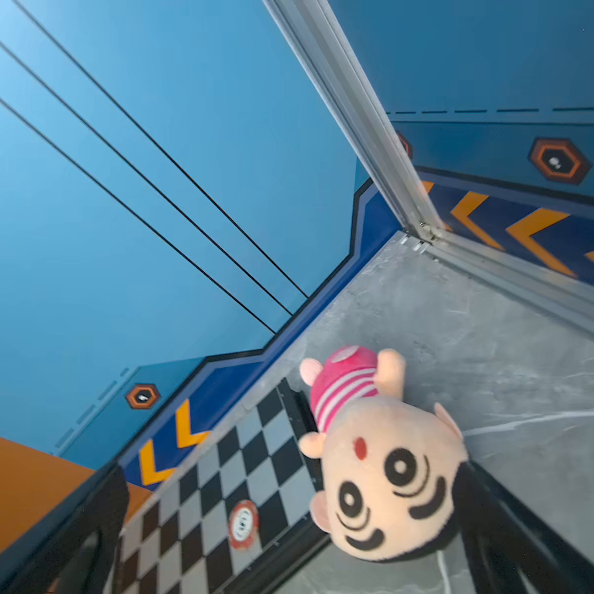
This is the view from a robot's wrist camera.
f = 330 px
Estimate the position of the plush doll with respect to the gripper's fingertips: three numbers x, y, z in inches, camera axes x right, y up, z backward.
(2.8, -2.2, -5.3)
